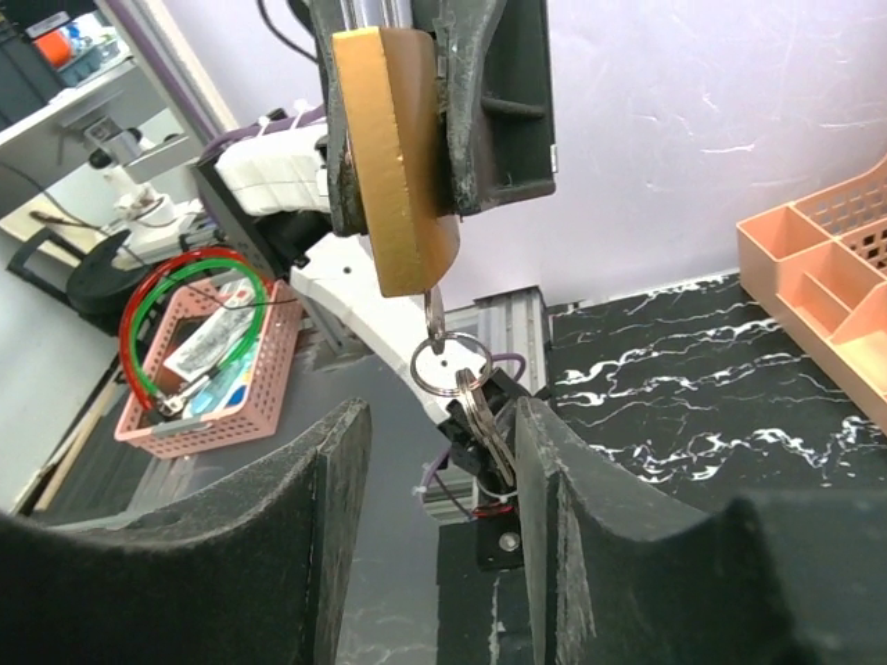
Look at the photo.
(1) How far off are the gripper fingertips from the brass padlock @ [385, 63]? (Unit: cm) Roughly is fine. Format: JSON
Solution: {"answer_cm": 8}
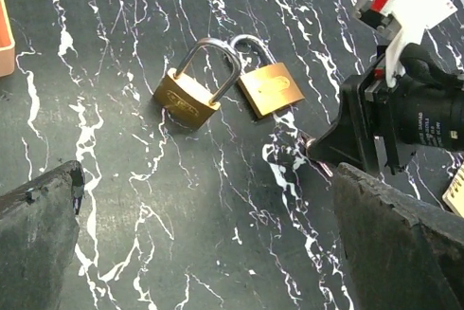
(2) How far off are the gripper fingertips from the brass padlock @ [189, 101]? (Unit: cm) Roughly is fine. Format: JSON
Solution: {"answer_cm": 24}
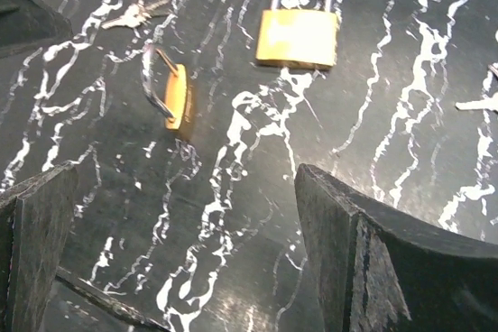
(3) How far off are the gripper fingertips from the brass padlock @ [298, 32]? (Unit: cm) Roughly is fine. Format: JSON
Solution: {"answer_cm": 24}
